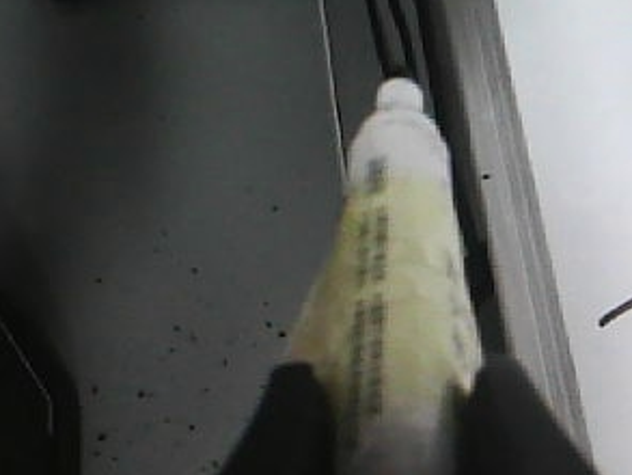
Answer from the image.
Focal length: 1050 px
Is distance camera to the point at 100,253 smaller than 300cm? -> yes
Is distance camera to the point at 417,223 smaller than 30cm? -> yes
Is distance camera to the pale yellow marker at 400,270 smaller than 5.8cm? -> no
Is distance camera to the point at 544,467 smaller than 7cm? -> no
Is distance camera to the point at 108,301 smaller than 50cm? -> no
Is distance camera to the point at 238,251 smaller than 91cm? -> no
Compute the depth of the point at 432,273 in camera coordinates. Measure in cm. Leave out the unit. -> 12.6
Not the pixel distance, the real one: how far is the point at 108,301 from the pale yellow marker at 400,270 in cm? Leave out the unit. -> 105.0
